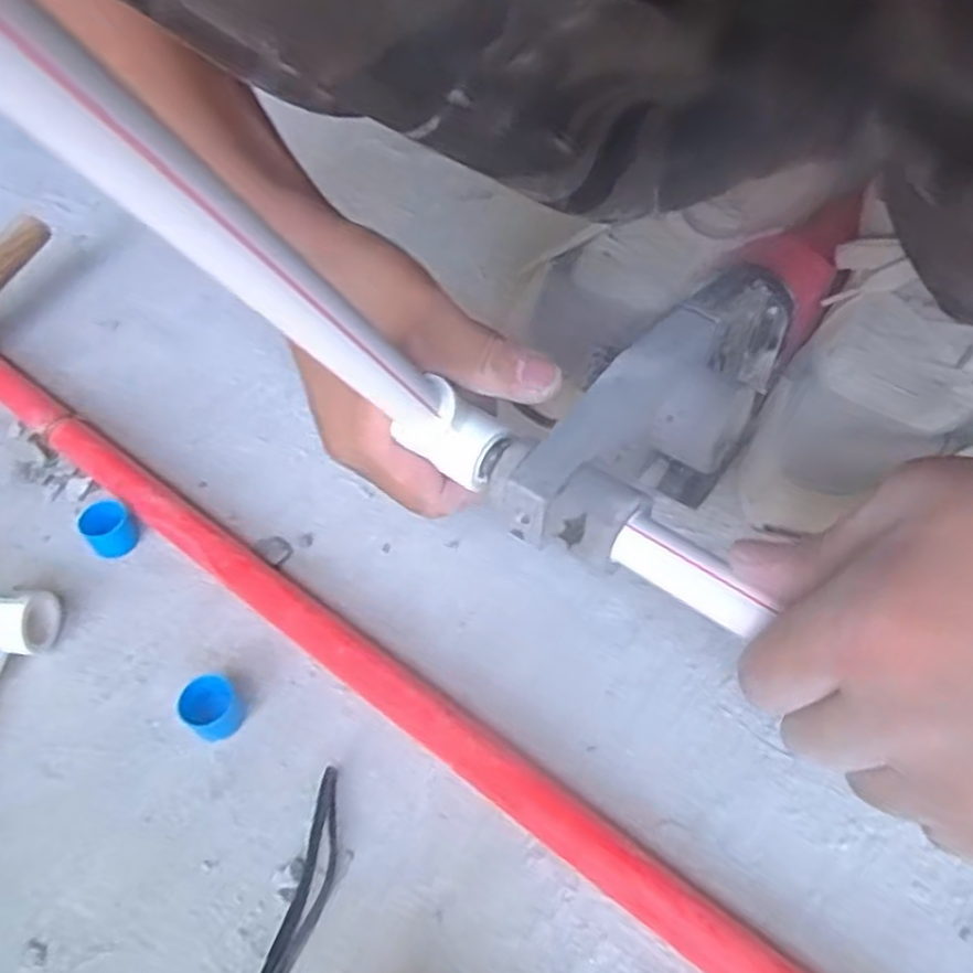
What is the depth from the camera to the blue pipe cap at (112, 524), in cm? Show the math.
Opposite edges: (91, 503), (129, 553)
Real size across the line of sight ≈ 3.2 cm
Size in pixels = sqrt((129 - 91)^2 + (553 - 503)^2) = 63 px
Focal length ≈ 810 px
Depth = focal length * real size / size in pixels = 810 * 3.2 / 63 = 41.1 cm
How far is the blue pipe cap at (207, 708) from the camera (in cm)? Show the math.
Opposite edges: (188, 683), (237, 731)
Real size across the line of sight ≈ 3.0 cm
Size in pixels = sqrt((237 - 188)^2 + (731 - 683)^2) = 69 px
Depth = focal length * real size / size in pixels = 810 * 3.0 / 69 = 35.2 cm
